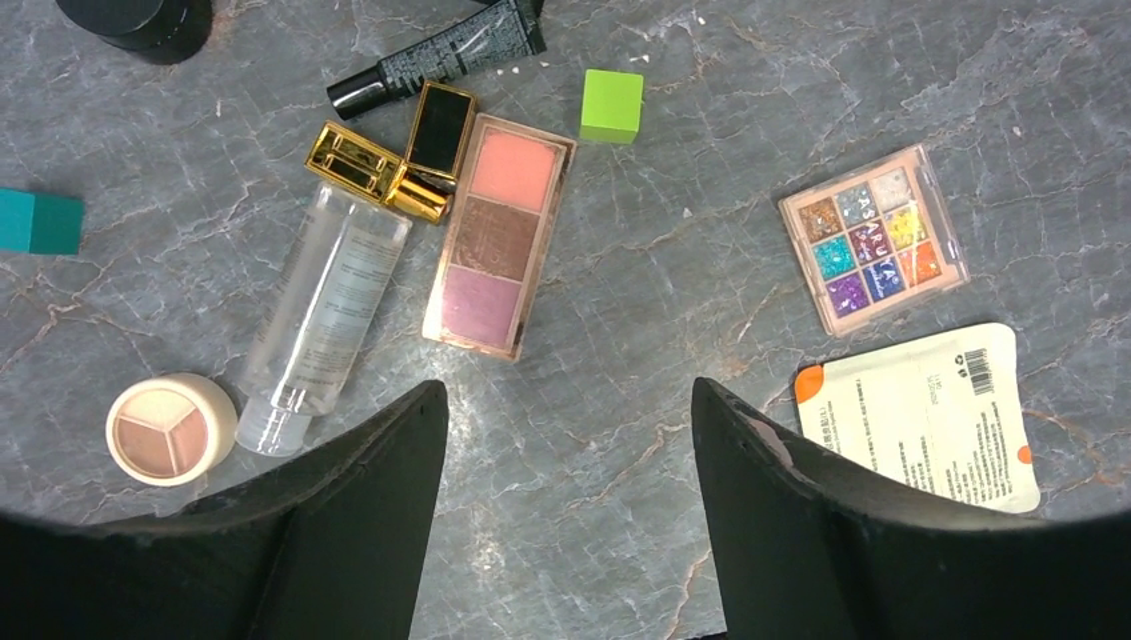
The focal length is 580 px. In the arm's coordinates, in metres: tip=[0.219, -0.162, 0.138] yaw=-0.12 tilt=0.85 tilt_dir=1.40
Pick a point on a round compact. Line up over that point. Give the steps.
Round compact: pixel (171, 420)
Going straight down, the gripper lands at: (556, 351)
Offset right in the picture ≈ -0.173 m
Offset up in the picture ≈ -0.028 m
Picture right, in the arm's axes = (cos(yaw), sin(yaw)) = (cos(-0.12), sin(-0.12)) = (0.993, -0.120)
Picture up, in the arm's axes = (-sin(yaw), cos(yaw)) = (0.120, 0.993)
Move = offset right × picture right + offset up × picture up = -0.173 × (0.993, -0.120) + (-0.028) × (0.120, 0.993) = (-0.175, -0.007) m
Goal = tip + move = (0.219, -0.162) + (-0.175, -0.007) = (0.044, -0.169) m
Length of the move = √((-0.175)² + (-0.007)²) = 0.175 m
Lined up to begin with (within 0.02 m)? 0.175 ≥ 0.02, so no
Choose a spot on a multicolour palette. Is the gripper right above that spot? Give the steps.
Multicolour palette: pixel (870, 227)
Going straight down, the gripper lands at: (556, 351)
Offset right in the picture ≈ 0.147 m
Offset up in the picture ≈ 0.057 m
Picture right, in the arm's axes = (cos(yaw), sin(yaw)) = (cos(-0.12), sin(-0.12)) = (0.993, -0.120)
Picture up, in the arm's axes = (-sin(yaw), cos(yaw)) = (0.120, 0.993)
Move = offset right × picture right + offset up × picture up = 0.147 × (0.993, -0.120) + 0.057 × (0.120, 0.993) = (0.153, 0.039) m
Goal = tip + move = (0.219, -0.162) + (0.153, 0.039) = (0.372, -0.123) m
Length of the move = √(0.153² + 0.039²) = 0.158 m
Lined up (within 0.02 m)? 0.158 ≥ 0.02, so no
